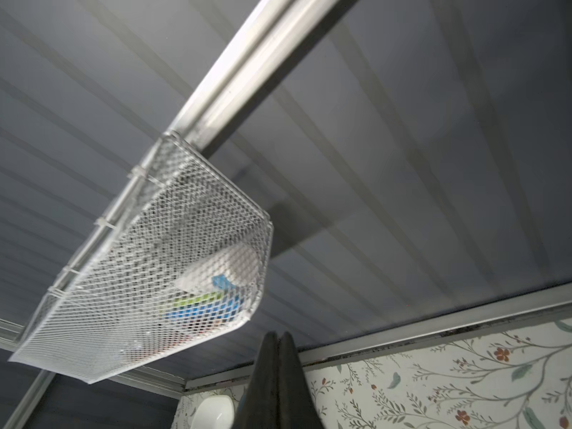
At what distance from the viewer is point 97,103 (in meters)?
0.205

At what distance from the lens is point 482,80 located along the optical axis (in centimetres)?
18.1

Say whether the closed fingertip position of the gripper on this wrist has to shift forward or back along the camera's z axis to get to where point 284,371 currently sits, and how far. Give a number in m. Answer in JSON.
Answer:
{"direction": "back", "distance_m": 0.023}

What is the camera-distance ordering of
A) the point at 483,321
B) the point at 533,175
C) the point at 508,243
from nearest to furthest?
the point at 533,175 < the point at 508,243 < the point at 483,321

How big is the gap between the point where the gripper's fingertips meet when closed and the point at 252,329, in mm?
463

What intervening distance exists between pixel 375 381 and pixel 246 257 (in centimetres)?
37.4

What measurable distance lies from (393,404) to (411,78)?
42.9cm

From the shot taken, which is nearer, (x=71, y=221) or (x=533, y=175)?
(x=533, y=175)

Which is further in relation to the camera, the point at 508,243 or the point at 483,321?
the point at 483,321

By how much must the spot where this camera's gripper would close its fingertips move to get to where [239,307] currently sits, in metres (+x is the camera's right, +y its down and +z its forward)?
(-0.030, 0.015, 0.079)

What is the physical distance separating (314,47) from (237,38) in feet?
0.180

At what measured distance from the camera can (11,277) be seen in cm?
43.6

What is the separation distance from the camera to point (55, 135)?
0.228 metres

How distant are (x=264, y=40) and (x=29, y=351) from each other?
1.276 ft

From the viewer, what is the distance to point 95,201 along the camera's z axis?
0.941ft

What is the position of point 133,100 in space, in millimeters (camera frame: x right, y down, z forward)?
(-132, -92, 202)

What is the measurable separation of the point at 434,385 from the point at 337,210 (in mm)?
297

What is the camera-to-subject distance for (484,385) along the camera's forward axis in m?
0.328

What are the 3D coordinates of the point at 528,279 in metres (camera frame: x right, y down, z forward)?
(0.330, 0.082, 0.340)

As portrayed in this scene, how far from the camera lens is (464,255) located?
0.316 m

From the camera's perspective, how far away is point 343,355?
49.6 centimetres

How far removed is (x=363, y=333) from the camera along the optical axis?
19.46 inches

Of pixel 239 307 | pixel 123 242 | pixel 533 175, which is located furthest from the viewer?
pixel 533 175

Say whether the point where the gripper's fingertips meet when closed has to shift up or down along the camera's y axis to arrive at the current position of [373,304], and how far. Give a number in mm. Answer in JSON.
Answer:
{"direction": "down", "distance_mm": 92}

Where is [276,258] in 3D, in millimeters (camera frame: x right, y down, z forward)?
(-14, 59, 346)

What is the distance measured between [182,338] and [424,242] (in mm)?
285

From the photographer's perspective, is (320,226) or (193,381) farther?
(193,381)
